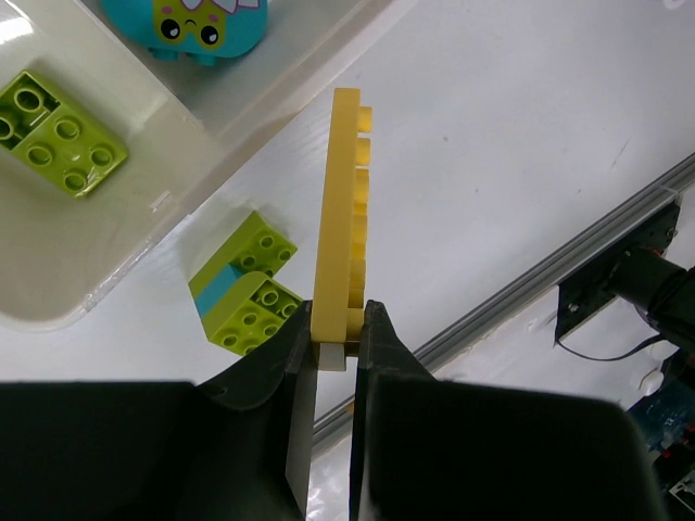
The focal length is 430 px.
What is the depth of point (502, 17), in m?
0.276
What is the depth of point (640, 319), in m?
0.667
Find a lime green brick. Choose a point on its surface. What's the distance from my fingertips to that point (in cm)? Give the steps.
Where the fingertips would meet: pixel (330, 312), depth ≈ 14.9 cm
Lime green brick: pixel (49, 132), depth ≈ 17.6 cm
Forward = object depth − fingertip depth = 17.6 − 14.9 = 2.7 cm
Right of the fingertips ≈ -11.8 cm
Down from the fingertips ≈ -7.1 cm
Distance = √(forward² + right² + down²) = √(2.7² + (-11.8)² + (-7.1)²) = 14.0 cm
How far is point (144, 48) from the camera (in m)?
0.169
